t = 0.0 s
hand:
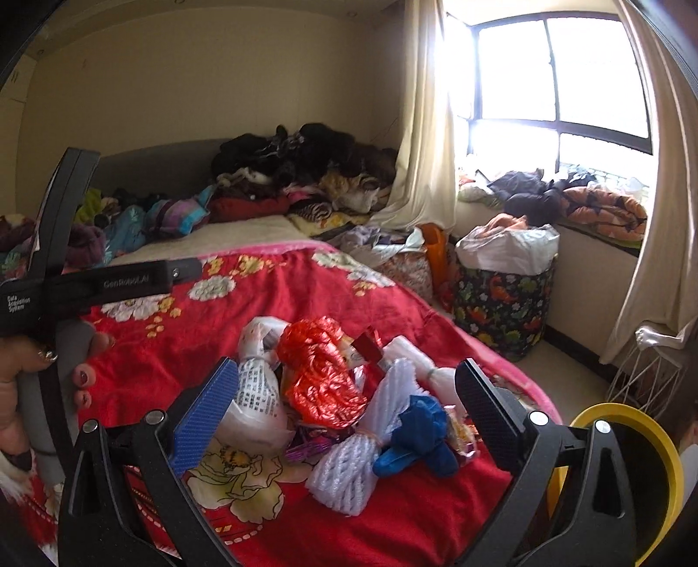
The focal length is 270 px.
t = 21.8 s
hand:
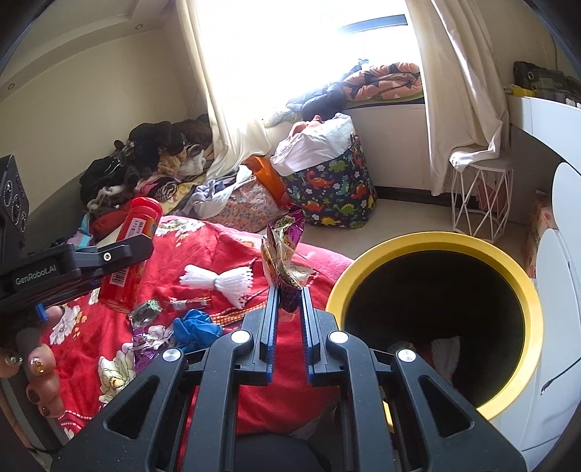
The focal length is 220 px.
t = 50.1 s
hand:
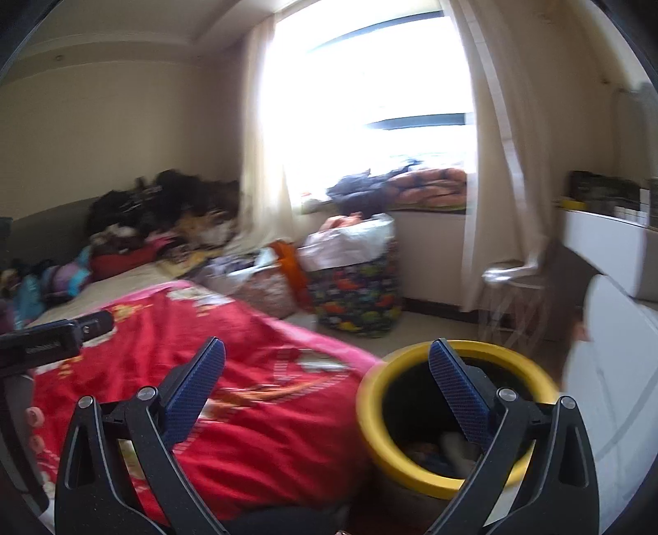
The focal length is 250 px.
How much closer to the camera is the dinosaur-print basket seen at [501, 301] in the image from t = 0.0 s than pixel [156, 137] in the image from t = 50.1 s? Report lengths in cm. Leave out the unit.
83
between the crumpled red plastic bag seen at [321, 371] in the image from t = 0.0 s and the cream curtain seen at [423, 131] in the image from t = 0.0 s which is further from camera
cream curtain
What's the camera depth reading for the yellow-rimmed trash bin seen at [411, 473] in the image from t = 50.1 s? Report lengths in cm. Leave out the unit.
17
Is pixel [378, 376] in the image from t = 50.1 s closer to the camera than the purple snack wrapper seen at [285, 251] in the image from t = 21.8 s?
Nope.
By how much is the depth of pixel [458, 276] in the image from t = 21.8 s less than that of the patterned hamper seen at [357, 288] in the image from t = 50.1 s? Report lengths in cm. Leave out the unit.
99
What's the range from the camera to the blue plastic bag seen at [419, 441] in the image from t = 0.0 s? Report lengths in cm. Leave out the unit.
19
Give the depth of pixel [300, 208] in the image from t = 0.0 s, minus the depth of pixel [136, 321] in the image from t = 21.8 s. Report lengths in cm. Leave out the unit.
140
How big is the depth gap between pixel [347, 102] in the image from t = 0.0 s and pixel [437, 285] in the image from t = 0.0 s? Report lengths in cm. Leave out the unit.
59
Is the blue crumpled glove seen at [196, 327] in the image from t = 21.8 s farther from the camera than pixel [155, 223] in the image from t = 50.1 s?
Nope.
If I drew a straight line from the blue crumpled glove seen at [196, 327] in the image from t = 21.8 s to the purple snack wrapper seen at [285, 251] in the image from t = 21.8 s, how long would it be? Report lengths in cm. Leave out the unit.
18
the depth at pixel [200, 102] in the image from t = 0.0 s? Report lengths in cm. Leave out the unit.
164
